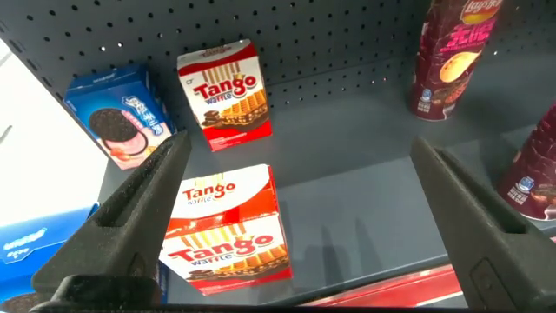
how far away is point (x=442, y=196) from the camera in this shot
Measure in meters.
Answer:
0.099
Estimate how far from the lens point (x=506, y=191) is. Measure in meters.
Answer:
0.314
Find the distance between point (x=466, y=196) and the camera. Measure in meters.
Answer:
0.085
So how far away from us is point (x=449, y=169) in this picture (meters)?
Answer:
0.096
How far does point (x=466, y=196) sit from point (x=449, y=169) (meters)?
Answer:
0.014
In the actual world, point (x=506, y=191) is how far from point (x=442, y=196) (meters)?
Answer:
0.293
